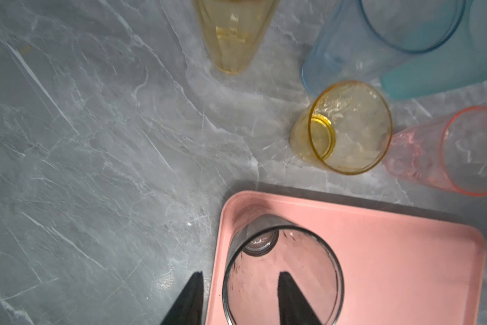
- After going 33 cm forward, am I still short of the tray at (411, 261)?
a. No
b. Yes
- a
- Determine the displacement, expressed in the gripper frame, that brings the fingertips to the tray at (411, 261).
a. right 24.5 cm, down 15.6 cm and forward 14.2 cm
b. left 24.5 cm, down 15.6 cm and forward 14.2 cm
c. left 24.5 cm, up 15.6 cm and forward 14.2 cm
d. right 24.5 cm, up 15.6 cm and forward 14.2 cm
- a
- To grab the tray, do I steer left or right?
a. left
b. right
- b
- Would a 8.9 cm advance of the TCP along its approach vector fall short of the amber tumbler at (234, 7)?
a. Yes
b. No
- a
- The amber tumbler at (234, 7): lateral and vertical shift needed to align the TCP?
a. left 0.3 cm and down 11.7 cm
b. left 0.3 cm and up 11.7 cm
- b
